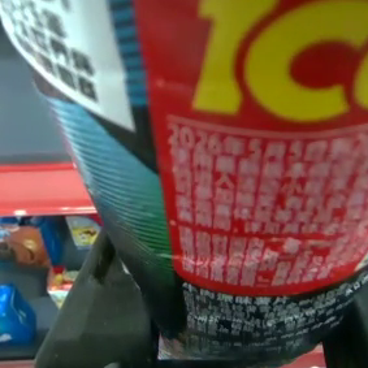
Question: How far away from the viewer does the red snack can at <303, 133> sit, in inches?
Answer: 1.4 inches

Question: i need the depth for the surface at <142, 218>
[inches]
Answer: 2.0 inches

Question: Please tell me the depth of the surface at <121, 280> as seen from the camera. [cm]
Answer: 7.9 centimetres

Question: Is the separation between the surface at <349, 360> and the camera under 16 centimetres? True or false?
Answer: True

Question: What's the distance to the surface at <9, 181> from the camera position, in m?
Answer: 0.292 metres

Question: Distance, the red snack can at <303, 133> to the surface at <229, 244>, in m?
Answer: 0.019 metres

